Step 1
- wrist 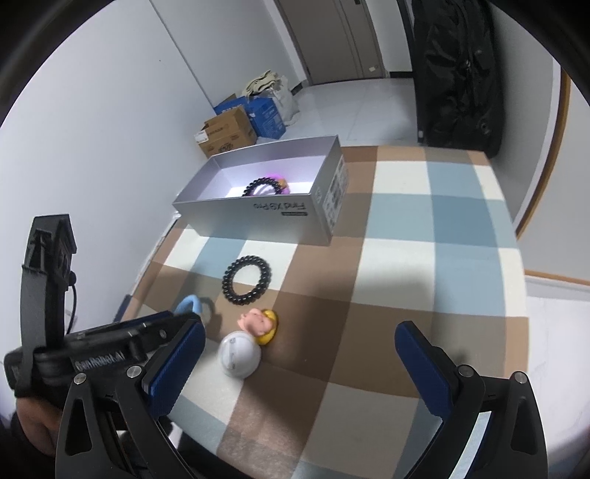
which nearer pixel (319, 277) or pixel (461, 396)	Pixel (461, 396)
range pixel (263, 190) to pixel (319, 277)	144 mm
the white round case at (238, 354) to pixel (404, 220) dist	187 mm
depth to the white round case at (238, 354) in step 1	168 mm
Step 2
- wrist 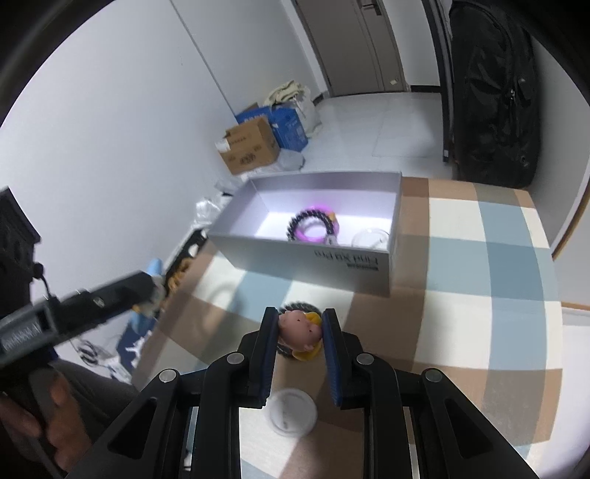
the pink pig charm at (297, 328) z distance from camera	107 mm
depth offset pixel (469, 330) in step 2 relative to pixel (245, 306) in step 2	-91 mm
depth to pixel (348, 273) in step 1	184 mm
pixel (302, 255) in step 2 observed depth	179 mm
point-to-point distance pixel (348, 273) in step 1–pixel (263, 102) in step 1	1339 mm
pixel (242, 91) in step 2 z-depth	1142 mm
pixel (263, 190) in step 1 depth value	274 mm
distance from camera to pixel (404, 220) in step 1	194 mm
